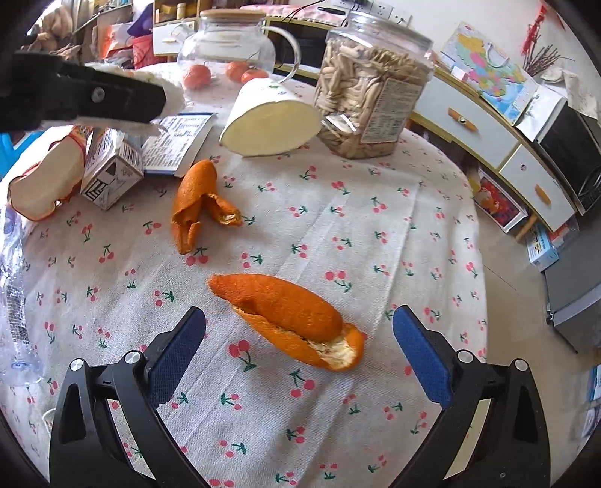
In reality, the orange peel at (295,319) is 3.4 cm wide.
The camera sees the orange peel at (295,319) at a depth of 11.6 cm.
